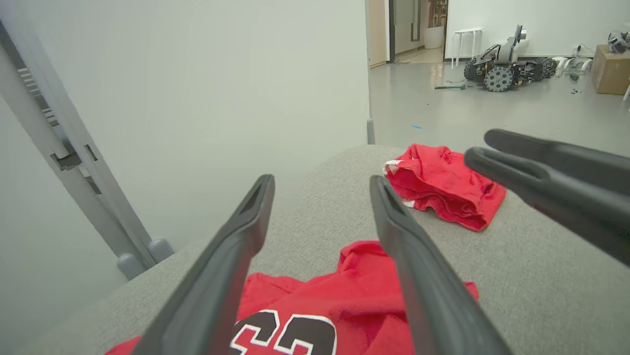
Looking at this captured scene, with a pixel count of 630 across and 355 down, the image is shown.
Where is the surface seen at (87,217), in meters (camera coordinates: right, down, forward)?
(-0.467, 0.100, 0.479)

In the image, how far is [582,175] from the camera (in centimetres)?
11.7

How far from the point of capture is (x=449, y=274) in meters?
0.063

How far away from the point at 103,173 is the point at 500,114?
2.366 metres

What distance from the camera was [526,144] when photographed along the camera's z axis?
0.129 meters

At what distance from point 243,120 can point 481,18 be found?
3505 mm

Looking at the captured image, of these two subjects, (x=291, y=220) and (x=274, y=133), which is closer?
(x=291, y=220)

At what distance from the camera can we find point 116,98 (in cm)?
45.9

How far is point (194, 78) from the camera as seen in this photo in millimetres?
546

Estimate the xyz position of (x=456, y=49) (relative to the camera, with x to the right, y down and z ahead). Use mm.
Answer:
(1887, -1584, 3128)

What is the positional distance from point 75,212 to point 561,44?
394.7 centimetres

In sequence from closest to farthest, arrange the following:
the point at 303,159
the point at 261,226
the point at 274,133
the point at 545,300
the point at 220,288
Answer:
the point at 220,288 → the point at 261,226 → the point at 545,300 → the point at 274,133 → the point at 303,159

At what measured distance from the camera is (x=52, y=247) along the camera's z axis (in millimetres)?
446

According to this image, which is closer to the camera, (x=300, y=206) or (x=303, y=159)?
(x=300, y=206)

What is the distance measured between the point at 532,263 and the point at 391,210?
295mm

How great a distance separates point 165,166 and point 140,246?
201 millimetres

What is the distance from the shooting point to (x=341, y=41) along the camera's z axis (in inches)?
32.67

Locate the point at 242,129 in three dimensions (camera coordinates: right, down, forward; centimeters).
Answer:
(-19.6, -10.7, 65.9)

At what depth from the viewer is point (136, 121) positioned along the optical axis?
1.610ft

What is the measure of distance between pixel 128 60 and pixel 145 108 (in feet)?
0.310

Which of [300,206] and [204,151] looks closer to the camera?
[300,206]

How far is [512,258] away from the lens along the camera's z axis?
26.9 centimetres

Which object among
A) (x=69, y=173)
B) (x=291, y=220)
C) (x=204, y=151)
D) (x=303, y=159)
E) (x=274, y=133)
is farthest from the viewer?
(x=303, y=159)
